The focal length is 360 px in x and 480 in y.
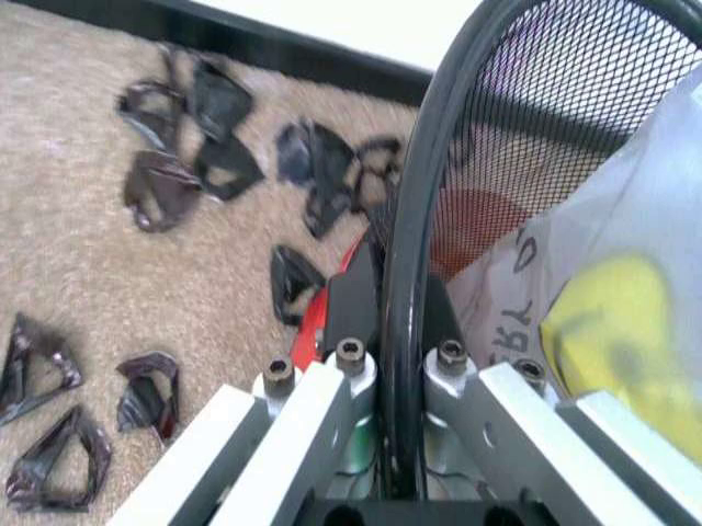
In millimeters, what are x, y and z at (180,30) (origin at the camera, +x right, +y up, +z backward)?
(-173, 178, -359)

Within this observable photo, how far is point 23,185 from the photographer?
12.16 inches

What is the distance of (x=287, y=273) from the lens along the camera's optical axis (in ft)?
1.235

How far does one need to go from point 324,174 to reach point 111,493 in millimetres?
298

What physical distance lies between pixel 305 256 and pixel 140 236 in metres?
0.158

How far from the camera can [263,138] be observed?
39.0 centimetres

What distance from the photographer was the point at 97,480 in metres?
0.294

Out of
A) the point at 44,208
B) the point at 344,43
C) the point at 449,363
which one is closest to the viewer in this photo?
the point at 449,363

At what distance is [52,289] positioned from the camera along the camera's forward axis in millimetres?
303

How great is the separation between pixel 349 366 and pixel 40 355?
1.078ft

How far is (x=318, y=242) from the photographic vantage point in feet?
1.287

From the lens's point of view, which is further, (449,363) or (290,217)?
(290,217)

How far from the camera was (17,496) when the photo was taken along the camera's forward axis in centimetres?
27.4

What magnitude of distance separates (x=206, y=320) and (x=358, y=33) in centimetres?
26.9

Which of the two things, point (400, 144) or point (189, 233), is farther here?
point (400, 144)

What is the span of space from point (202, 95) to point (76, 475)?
11.09 inches

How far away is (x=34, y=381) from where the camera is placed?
0.945ft

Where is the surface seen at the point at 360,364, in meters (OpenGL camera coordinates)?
(0.002, -0.019, -0.091)

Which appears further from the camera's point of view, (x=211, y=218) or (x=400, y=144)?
(x=400, y=144)

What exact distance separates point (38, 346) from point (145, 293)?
0.273 feet

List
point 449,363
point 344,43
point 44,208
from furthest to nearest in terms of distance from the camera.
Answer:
point 344,43 → point 44,208 → point 449,363

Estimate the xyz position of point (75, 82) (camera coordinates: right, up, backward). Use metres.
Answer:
(-0.261, 0.129, -0.335)

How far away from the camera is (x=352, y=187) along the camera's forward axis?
41.5 centimetres
